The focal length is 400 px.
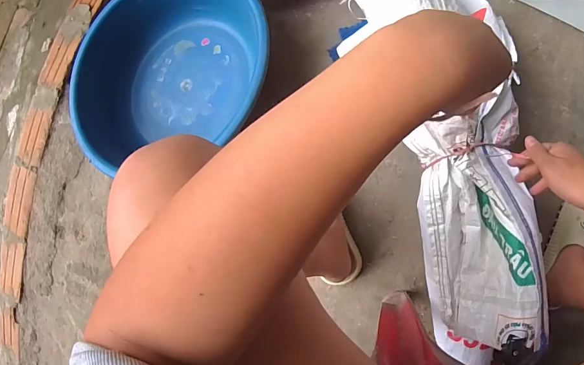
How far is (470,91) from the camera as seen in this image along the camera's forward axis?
19.2 centimetres

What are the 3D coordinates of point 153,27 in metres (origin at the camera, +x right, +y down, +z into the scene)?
(-0.307, -0.321, 0.760)

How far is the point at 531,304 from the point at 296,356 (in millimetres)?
320

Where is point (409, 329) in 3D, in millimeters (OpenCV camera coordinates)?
(163, 213, 526)

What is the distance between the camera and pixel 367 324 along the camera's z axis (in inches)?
28.00

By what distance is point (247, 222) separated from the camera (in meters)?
0.179

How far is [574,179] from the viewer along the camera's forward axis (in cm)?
32.0

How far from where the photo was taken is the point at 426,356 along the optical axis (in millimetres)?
421

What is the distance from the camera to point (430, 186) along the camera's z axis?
1.701ft

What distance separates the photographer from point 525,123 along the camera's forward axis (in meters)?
0.659

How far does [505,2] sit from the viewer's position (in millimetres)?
664

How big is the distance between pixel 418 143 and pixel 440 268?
185 mm

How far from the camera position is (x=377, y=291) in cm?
71.3

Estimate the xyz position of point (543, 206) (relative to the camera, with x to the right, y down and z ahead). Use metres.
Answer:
(0.488, 0.042, 0.663)
